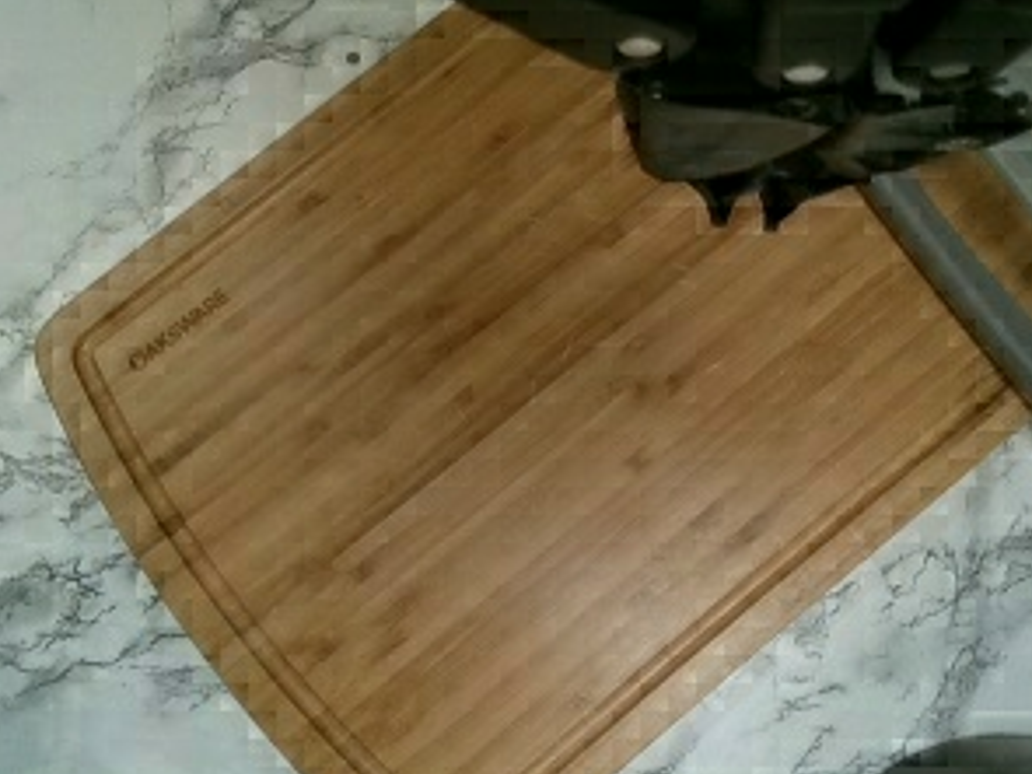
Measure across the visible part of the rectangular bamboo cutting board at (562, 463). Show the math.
Actual span: about 28.8 cm
Endpoints: (298, 127), (726, 673)
Span in pixels = sqrt((726 - 298)^2 + (673 - 127)^2) = 694 px
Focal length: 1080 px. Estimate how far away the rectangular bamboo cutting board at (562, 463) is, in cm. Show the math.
Depth = focal length * actual span / span in pixels = 1080 * 28.8 / 694 = 44.8 cm
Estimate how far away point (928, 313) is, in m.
0.45
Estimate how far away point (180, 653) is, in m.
0.44
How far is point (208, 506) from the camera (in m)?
0.44
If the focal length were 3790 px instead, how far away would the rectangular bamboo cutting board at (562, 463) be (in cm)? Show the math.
Depth = focal length * actual span / span in pixels = 3790 * 28.8 / 694 = 157.3 cm
